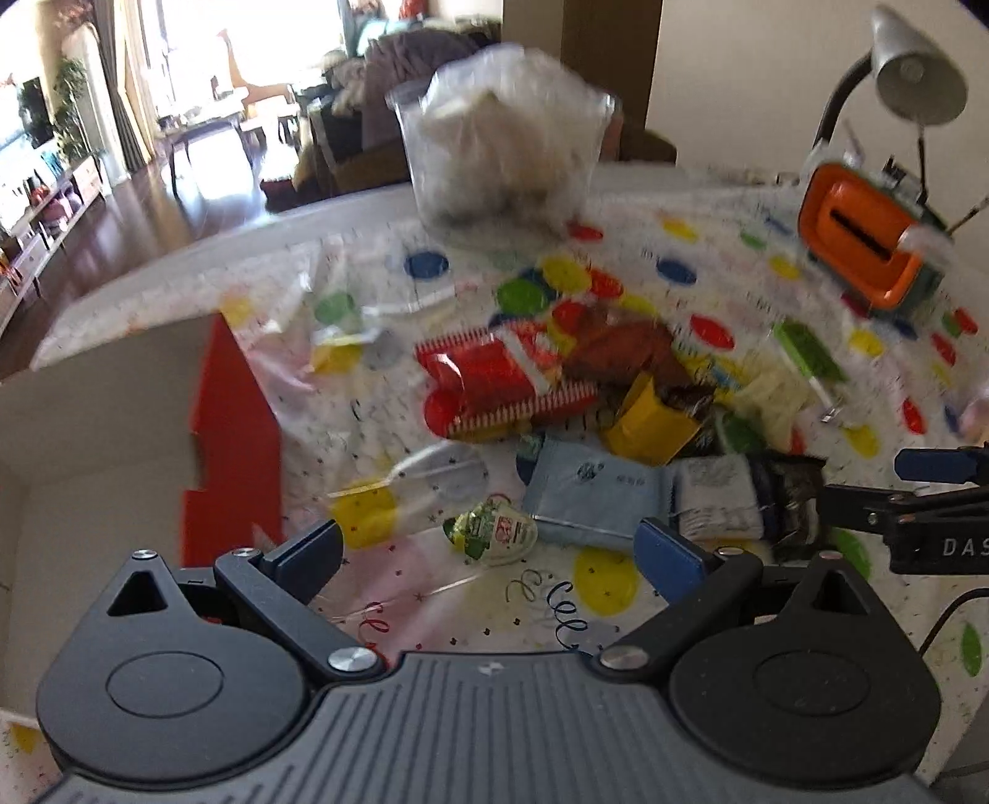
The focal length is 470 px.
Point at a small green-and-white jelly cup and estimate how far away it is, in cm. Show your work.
Position in the image: (491, 531)
Edge pixels: (462, 552), (529, 515)
Apparent size = √((529 - 462)² + (552 - 515)²) = 77 px
Real size ≈ 4.2 cm
Depth = focal length × real size / apparent size = 470 × 4.2 / 77 = 25.6 cm
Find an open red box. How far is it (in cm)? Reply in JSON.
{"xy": [228, 433], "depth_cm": 20.4}
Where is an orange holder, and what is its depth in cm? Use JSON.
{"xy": [866, 247], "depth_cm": 38.2}
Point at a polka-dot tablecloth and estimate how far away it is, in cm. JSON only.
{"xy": [556, 290], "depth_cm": 40.2}
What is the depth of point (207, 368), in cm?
19.1
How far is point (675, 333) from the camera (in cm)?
37.2
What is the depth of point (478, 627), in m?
0.22
